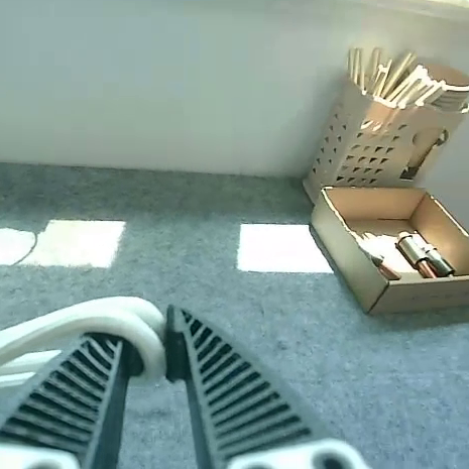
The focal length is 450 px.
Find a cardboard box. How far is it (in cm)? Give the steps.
Pixel: (405, 247)
Opposite edges: (342, 188), (447, 307)
Span in the image = √((447 − 342)² + (307 − 188)²) = 159 px
Real span ≈ 17.5 cm
Distance = focal length × real span / span in the image = 450 × 17.5 / 159 = 49.5 cm
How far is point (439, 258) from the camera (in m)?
0.523
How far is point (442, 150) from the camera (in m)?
0.560
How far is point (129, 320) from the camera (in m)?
0.115
